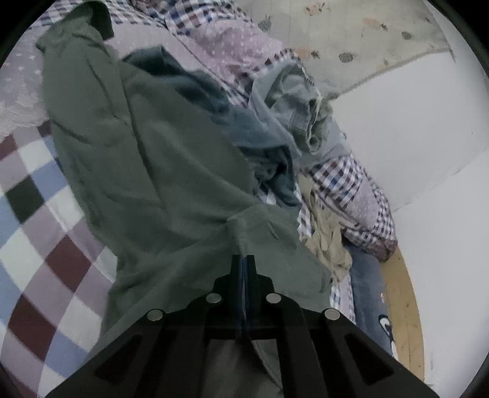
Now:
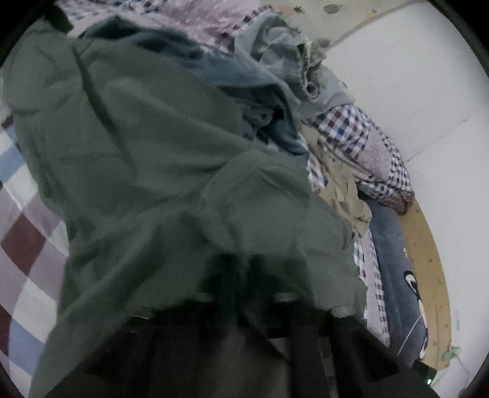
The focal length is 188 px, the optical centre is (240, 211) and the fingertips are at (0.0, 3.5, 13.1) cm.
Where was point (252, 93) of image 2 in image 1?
[263, 151]
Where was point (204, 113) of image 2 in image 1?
[225, 171]
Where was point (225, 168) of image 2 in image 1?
[236, 220]
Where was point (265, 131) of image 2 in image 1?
[267, 183]
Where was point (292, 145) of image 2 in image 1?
[288, 197]
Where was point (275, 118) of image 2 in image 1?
[277, 172]
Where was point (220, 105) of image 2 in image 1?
[238, 166]
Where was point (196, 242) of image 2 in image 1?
[210, 278]
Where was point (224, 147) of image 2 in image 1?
[237, 204]
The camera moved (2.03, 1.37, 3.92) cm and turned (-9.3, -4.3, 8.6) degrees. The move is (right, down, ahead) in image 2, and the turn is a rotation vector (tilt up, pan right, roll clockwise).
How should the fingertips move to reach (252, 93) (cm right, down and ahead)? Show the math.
Same point in image 1: (263, 151)
Lens distortion: too large to triangulate
Estimated depth ≈ 19.4 cm
Right of the camera ≈ 1.4 cm
Down from the camera ≈ -14.2 cm
From the fingertips = (right, down, depth) - fingertips = (1.4, -14.2, 19.4) - (0.0, 3.5, 13.1) = (1.4, -17.7, 6.3) cm
Would closing now pinch that exact spot? no
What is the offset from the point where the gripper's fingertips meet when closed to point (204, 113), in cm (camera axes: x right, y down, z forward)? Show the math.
Same point in image 1: (225, 171)
Lens distortion: too large to triangulate
Estimated depth ≈ 13.9 cm
Right of the camera ≈ -3.1 cm
Down from the camera ≈ -8.2 cm
From the fingertips = (right, down, depth) - fingertips = (-3.1, -8.2, 13.9) - (0.0, 3.5, 13.1) = (-3.1, -11.7, 0.8) cm
Would closing now pinch that exact spot? no
